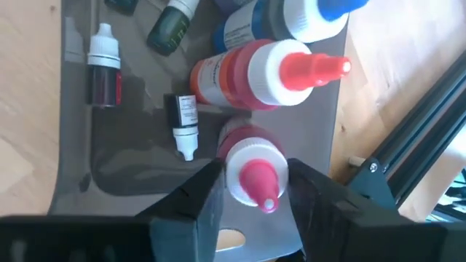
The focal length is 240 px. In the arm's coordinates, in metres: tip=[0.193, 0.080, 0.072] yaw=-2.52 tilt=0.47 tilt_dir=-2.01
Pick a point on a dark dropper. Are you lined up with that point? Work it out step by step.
Dark dropper: pixel (185, 127)
Where the gripper would land: (255, 170)
Error right in the picture: about -0.017 m
Error up in the picture: about 0.012 m
Picture right, in the arm's axes = (cos(yaw), sin(yaw)) = (cos(-2.52), sin(-2.52)) = (-0.813, -0.582)
Picture up, in the arm's axes = (-sin(yaw), cos(yaw)) = (0.582, -0.813)
Move = error right * picture right + error up * picture up = -0.017 * (-0.813, -0.582) + 0.012 * (0.582, -0.813) = (0.021, 0.000) m
Goal = tip + move = (0.193, 0.080) + (0.021, 0.000) = (0.214, 0.080) m
Distance to move = sqrt(0.021^2 + 0.000^2) = 0.021 m
Lined up (within 0.02 m)? 0.021 >= 0.02, so no
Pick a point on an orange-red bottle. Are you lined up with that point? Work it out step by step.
Orange-red bottle: pixel (254, 73)
Where the gripper would land: (255, 170)
Error right in the picture: about -0.004 m
Error up in the picture: about 0.042 m
Picture right, in the arm's axes = (cos(yaw), sin(yaw)) = (cos(-2.52), sin(-2.52)) = (-0.813, -0.582)
Picture up, in the arm's axes = (-sin(yaw), cos(yaw)) = (0.582, -0.813)
Move = error right * picture right + error up * picture up = -0.004 * (-0.813, -0.582) + 0.042 * (0.582, -0.813) = (0.028, -0.032) m
Goal = tip + move = (0.193, 0.080) + (0.028, -0.032) = (0.221, 0.048) m
Distance to move = sqrt(0.028^2 + (-0.032)^2) = 0.043 m
Lined up (within 0.02 m)? 0.043 >= 0.02, so no
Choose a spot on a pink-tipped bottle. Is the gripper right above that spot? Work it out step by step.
Pink-tipped bottle: pixel (250, 171)
Where the gripper would land: (255, 170)
Error right in the picture: about -0.009 m
Error up in the picture: about 0.004 m
Picture right, in the arm's axes = (cos(yaw), sin(yaw)) = (cos(-2.52), sin(-2.52)) = (-0.813, -0.582)
Picture up, in the arm's axes = (-sin(yaw), cos(yaw)) = (0.582, -0.813)
Move = error right * picture right + error up * picture up = -0.009 * (-0.813, -0.582) + 0.004 * (0.582, -0.813) = (0.010, 0.002) m
Goal = tip + move = (0.193, 0.080) + (0.010, 0.002) = (0.203, 0.082) m
Distance to move = sqrt(0.010^2 + 0.002^2) = 0.010 m
Lined up (within 0.02 m)? 0.010 < 0.02, so yes
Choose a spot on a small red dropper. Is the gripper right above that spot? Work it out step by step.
Small red dropper: pixel (104, 69)
Where the gripper would land: (255, 170)
Error right in the picture: about -0.063 m
Error up in the picture: about 0.049 m
Picture right, in the arm's axes = (cos(yaw), sin(yaw)) = (cos(-2.52), sin(-2.52)) = (-0.813, -0.582)
Picture up, in the arm's axes = (-sin(yaw), cos(yaw)) = (0.582, -0.813)
Move = error right * picture right + error up * picture up = -0.063 * (-0.813, -0.582) + 0.049 * (0.582, -0.813) = (0.080, -0.003) m
Goal = tip + move = (0.193, 0.080) + (0.080, -0.003) = (0.273, 0.077) m
Distance to move = sqrt(0.080^2 + (-0.003)^2) = 0.080 m
Lined up (within 0.02 m)? 0.080 >= 0.02, so no
